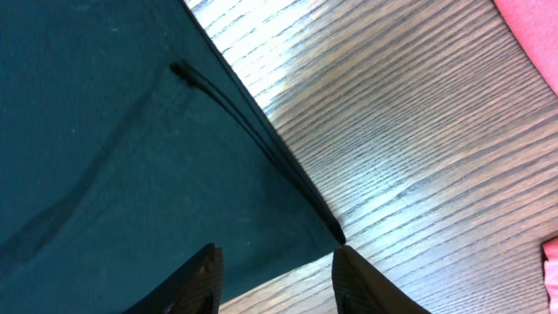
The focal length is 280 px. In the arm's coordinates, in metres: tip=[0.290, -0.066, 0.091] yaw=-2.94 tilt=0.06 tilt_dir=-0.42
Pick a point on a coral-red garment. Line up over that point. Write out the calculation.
Coral-red garment: at (529, 16)
Going straight down, the gripper lands at: (284, 150)
Error right in the image ≈ 0.125 m
Error up in the image ≈ 0.079 m
Image right, in the arm's axes = (cos(yaw), sin(yaw)) = (cos(-2.94), sin(-2.94)) = (-0.980, -0.200)
Image up, in the arm's axes = (-sin(yaw), cos(yaw)) = (0.200, -0.980)
Move = error right · image right + error up · image up = 0.125 · (-0.980, -0.200) + 0.079 · (0.200, -0.980) = (-0.107, -0.102) m
New position = tip + move = (0.290, -0.066) + (-0.107, -0.102) = (0.183, -0.168) m
Length of the move = √((-0.107)² + (-0.102)²) = 0.148 m
Lined up before moving (within 0.02 m)? 0.148 ≥ 0.02, so no
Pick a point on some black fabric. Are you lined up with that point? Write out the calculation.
Black fabric: at (152, 171)
Going straight down, the gripper lands at: (284, 150)
Error right in the image ≈ -0.095 m
Error up in the image ≈ -0.018 m
Image right, in the arm's axes = (cos(yaw), sin(yaw)) = (cos(-2.94), sin(-2.94)) = (-0.980, -0.200)
Image up, in the arm's axes = (-sin(yaw), cos(yaw)) = (0.200, -0.980)
Move = error right · image right + error up · image up = -0.095 · (-0.980, -0.200) + (-0.018) · (0.200, -0.980) = (0.089, 0.037) m
New position = tip + move = (0.290, -0.066) + (0.089, 0.037) = (0.379, -0.029) m
Length of the move = √(0.089² + 0.037²) = 0.096 m
Lined up (within 0.02 m)? 0.096 ≥ 0.02, so no
